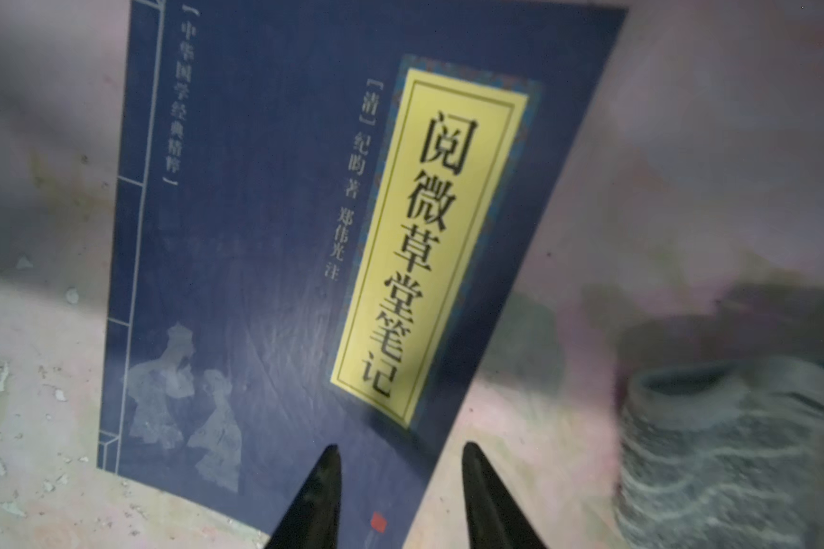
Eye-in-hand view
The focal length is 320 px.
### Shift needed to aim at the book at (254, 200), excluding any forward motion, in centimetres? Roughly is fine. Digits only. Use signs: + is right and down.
(-5, -6)

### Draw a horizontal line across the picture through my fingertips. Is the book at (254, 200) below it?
no

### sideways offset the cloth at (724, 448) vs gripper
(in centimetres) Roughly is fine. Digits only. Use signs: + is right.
11

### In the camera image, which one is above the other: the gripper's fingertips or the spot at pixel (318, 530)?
the gripper's fingertips

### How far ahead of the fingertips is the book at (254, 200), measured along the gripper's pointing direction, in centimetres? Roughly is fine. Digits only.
5

